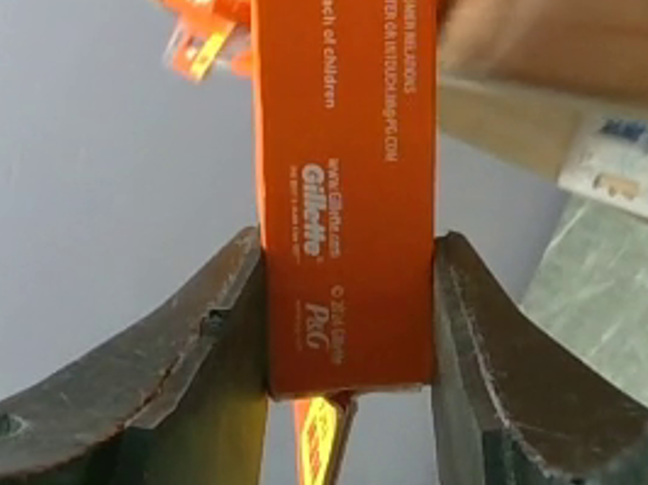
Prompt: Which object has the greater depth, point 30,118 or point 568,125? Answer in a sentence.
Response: Between point 568,125 and point 30,118, the one that lies farther from the camera is point 30,118.

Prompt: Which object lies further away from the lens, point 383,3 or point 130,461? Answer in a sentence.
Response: Comparing how far point 383,3 and point 130,461 are from the camera, the farther is point 383,3.

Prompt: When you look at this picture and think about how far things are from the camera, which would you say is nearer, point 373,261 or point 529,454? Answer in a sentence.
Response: Of point 373,261 and point 529,454, the lower depth value goes to point 529,454.

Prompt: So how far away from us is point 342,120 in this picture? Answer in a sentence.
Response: Point 342,120 lies at roughly 126 mm from the camera.

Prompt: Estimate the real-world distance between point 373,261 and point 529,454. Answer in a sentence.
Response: The vector from point 373,261 to point 529,454 has a length of 69 mm.

